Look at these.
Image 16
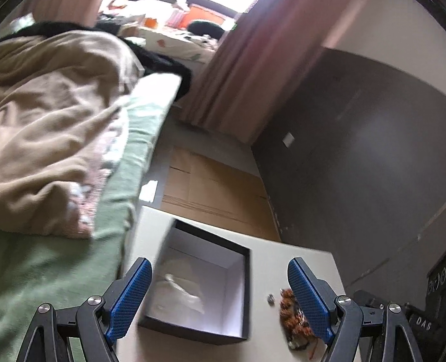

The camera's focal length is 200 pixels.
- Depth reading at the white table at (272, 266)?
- 12.1 in
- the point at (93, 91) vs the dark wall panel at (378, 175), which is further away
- The dark wall panel at (378, 175)
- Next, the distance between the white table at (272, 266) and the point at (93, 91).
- 19.4 in
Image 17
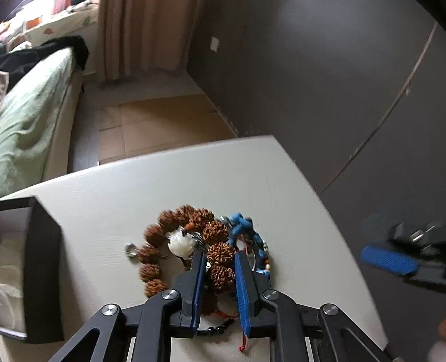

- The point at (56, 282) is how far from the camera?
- 4.3 in
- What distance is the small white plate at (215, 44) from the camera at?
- 38.9 in
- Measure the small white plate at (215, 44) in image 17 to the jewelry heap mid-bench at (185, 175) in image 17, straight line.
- 44.3 in
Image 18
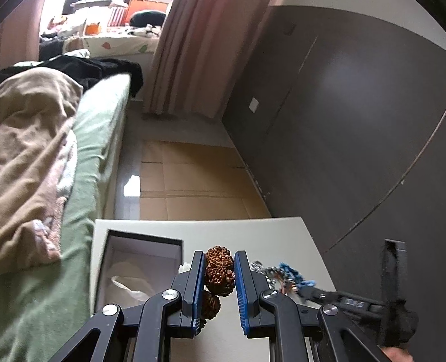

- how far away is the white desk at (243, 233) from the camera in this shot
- 14.2 in
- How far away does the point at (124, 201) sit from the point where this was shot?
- 32.8 in
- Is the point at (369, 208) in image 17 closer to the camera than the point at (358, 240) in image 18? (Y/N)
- Y
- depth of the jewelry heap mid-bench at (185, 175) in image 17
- 8.7 in
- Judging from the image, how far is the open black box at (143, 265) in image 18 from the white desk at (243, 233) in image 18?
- 7.5 in
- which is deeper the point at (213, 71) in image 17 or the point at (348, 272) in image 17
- The point at (213, 71) in image 17
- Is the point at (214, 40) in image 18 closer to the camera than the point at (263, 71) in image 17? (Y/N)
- N
